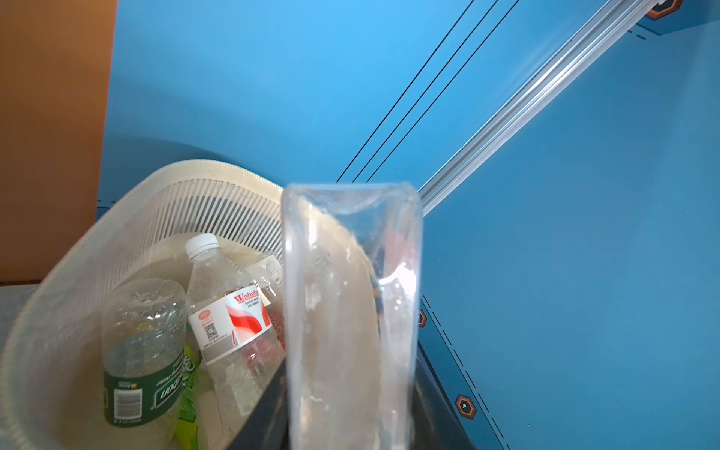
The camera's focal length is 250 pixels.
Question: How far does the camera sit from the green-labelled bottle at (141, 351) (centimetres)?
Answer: About 22.9 centimetres.

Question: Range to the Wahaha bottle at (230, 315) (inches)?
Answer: About 9.9 inches.

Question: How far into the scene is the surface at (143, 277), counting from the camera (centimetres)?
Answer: About 28.7 centimetres.

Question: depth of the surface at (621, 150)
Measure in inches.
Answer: About 16.8 inches.

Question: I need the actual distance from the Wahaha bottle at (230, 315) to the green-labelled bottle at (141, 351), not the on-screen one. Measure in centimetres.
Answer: About 7.7 centimetres.

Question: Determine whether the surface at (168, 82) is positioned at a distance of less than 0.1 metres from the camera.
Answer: Nope.

